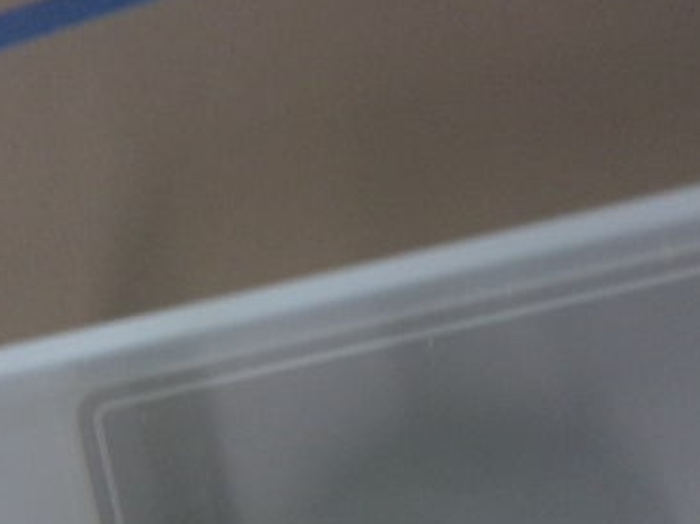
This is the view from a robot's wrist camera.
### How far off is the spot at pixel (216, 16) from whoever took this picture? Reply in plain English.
The spot at pixel (216, 16) is at a depth of 10.0 inches.

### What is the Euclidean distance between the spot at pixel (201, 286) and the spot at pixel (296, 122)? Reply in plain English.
The 3D distance between the spot at pixel (201, 286) and the spot at pixel (296, 122) comes to 2.1 inches.

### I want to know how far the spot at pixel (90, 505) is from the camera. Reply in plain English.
From the look of it, the spot at pixel (90, 505) is 9.7 inches from the camera.

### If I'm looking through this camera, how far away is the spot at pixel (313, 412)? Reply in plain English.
Relative to the camera, the spot at pixel (313, 412) sits at a depth of 9.8 inches.

